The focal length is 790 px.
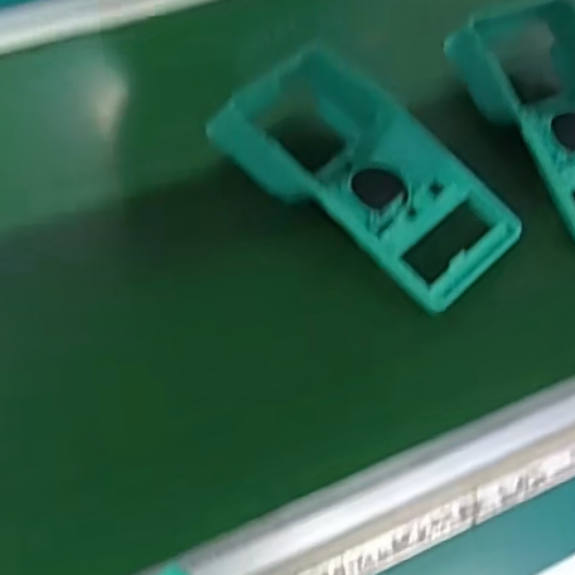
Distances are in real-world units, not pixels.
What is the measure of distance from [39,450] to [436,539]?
28.2 centimetres

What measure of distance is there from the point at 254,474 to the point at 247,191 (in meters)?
0.174

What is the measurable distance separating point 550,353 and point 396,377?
93mm

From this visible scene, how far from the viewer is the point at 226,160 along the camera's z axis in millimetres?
503

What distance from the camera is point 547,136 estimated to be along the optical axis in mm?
481

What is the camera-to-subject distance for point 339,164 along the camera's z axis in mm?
496

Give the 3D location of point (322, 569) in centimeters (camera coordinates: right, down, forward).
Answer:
(1.6, 12.7, 34.7)

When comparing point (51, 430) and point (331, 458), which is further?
point (51, 430)

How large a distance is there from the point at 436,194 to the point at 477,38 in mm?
111

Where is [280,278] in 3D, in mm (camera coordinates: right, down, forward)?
(-3, -5, 489)

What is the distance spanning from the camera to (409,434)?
18.23 inches

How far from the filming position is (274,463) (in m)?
0.482

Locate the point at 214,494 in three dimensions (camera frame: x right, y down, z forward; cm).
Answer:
(-4.4, 12.9, 48.9)

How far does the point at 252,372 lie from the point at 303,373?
0.032 meters

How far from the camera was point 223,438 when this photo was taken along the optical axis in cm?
49.2

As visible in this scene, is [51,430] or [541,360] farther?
[51,430]

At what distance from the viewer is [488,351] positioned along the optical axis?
457mm

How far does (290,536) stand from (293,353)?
144 millimetres

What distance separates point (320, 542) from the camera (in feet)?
1.167

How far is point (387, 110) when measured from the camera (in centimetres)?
48.1
